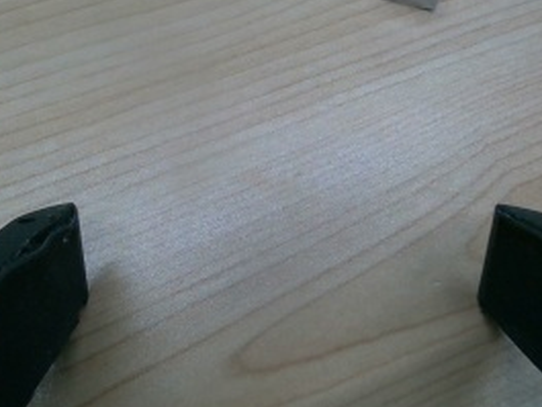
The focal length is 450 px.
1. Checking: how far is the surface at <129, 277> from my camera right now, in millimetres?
100 millimetres.
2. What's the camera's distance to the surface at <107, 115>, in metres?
0.119 metres.
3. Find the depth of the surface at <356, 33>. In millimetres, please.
139 millimetres.
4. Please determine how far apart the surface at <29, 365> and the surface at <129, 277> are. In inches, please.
1.3 inches.
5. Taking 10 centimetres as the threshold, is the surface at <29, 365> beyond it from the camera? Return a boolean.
False
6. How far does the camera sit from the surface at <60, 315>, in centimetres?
7.6 centimetres.
